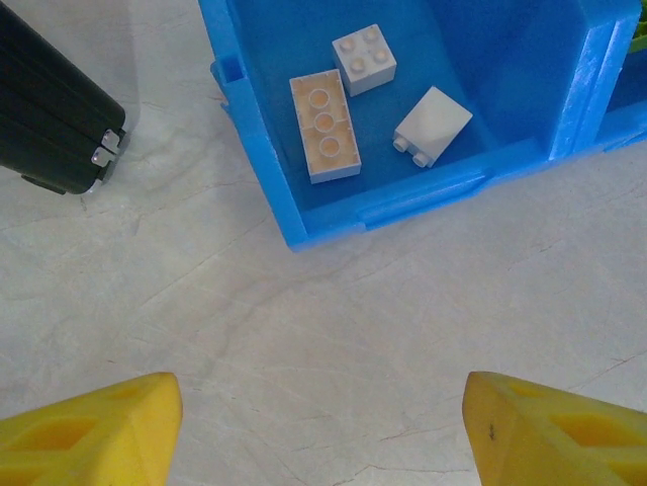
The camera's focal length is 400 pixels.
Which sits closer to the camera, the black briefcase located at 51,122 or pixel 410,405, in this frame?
the black briefcase located at 51,122
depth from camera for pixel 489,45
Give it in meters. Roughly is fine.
about 0.22 m
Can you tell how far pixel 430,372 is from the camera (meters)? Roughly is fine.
about 0.24 m
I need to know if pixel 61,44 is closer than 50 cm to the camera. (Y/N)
Y
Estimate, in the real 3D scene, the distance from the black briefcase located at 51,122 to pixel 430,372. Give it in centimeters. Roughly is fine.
about 25 cm
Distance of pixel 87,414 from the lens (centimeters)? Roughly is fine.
about 7 cm
